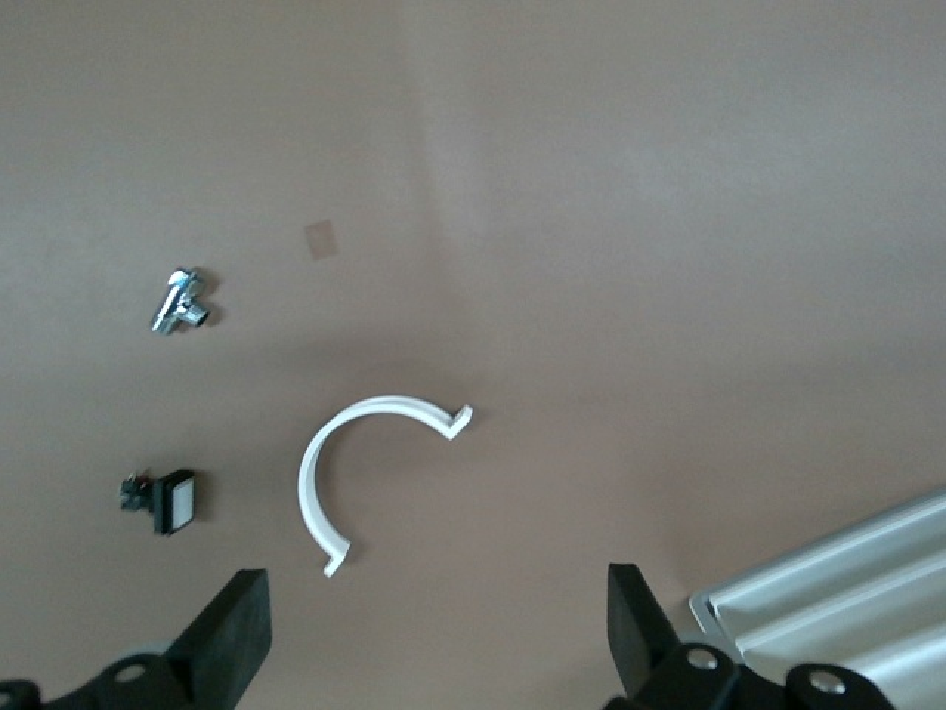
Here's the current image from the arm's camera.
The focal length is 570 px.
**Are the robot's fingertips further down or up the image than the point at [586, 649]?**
Up.

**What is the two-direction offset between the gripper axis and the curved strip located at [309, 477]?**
Left: 5.5 in; down: 2.8 in.

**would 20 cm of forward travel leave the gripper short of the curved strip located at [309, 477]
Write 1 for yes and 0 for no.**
1

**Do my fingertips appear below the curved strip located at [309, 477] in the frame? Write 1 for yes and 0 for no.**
1.

